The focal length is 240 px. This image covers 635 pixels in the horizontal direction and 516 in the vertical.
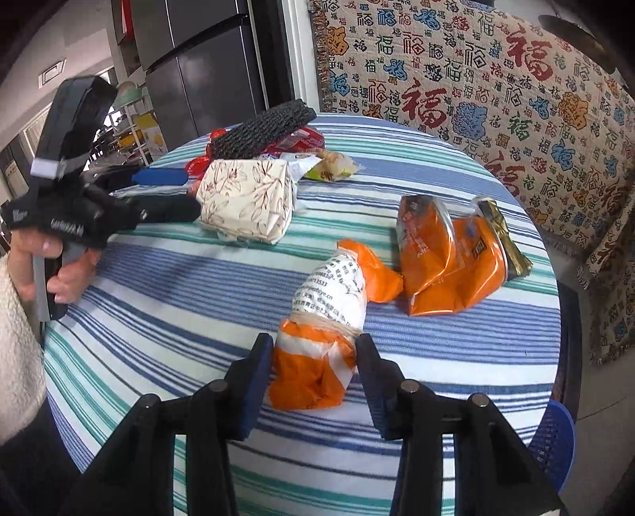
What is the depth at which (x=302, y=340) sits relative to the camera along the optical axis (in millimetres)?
105

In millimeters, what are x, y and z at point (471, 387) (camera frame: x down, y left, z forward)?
(70, -97, 115)

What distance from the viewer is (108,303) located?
0.175m

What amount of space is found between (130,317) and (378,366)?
0.644 ft

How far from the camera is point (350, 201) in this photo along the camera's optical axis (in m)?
0.228

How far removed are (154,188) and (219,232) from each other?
21.8 cm

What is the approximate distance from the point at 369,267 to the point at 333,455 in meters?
0.107

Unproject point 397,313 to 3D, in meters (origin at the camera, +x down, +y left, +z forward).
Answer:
(0.026, -0.055, 0.152)

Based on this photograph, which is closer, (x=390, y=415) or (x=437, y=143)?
(x=390, y=415)

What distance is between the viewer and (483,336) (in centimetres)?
13.4

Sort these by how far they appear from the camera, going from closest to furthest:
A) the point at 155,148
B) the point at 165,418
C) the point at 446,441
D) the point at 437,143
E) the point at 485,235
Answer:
the point at 165,418 → the point at 446,441 → the point at 485,235 → the point at 437,143 → the point at 155,148

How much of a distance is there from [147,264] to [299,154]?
0.623ft

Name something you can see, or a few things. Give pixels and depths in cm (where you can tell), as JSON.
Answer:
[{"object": "floral tissue pack", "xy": [247, 201], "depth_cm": 17.8}, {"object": "crumpled orange snack bag", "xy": [448, 257], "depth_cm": 13.9}, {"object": "gold-and-black wrapper", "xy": [504, 238], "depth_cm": 15.2}, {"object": "yellowish snack packet", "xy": [335, 164], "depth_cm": 21.7}, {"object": "orange-and-white wrapper", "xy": [330, 313], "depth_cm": 11.2}, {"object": "black foam net", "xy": [261, 129]}]

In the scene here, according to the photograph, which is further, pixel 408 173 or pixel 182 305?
pixel 408 173

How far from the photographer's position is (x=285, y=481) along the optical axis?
3.72 inches

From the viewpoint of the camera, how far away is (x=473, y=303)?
134 millimetres

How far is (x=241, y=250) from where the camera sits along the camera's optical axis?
0.199 meters

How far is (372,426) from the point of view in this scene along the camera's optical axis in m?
0.111
